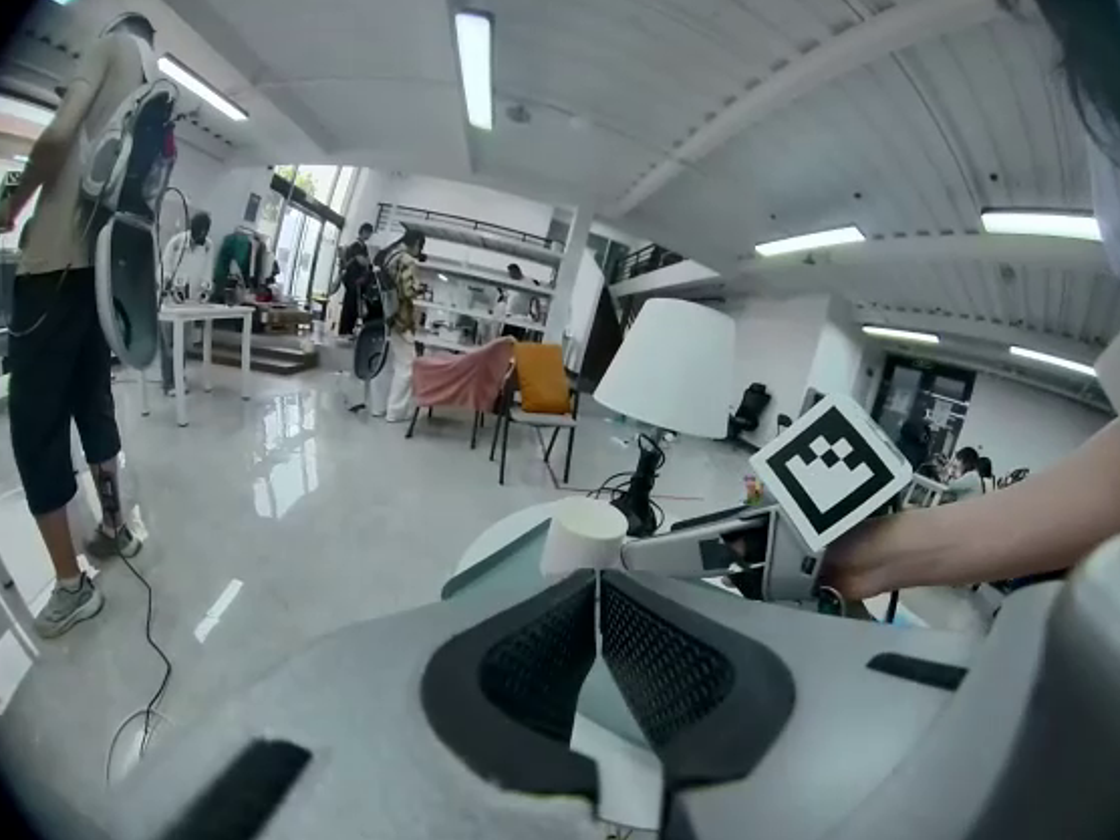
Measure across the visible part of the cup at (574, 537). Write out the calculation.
Real size ≈ 8.0 cm
Endpoints: (546, 537), (625, 537)
Size in the image = 625 - 546 = 79 px
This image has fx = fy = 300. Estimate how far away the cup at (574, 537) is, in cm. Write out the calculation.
Distance from the camera = focal length · real size / size in the image = 300 · 8.0 / 79 = 30.4 cm
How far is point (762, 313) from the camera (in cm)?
454.3
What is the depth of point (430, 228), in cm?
268.4
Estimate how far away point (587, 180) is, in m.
2.949
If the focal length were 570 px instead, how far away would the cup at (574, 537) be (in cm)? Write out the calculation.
Distance from the camera = focal length · real size / size in the image = 570 · 8.0 / 79 = 57.7 cm
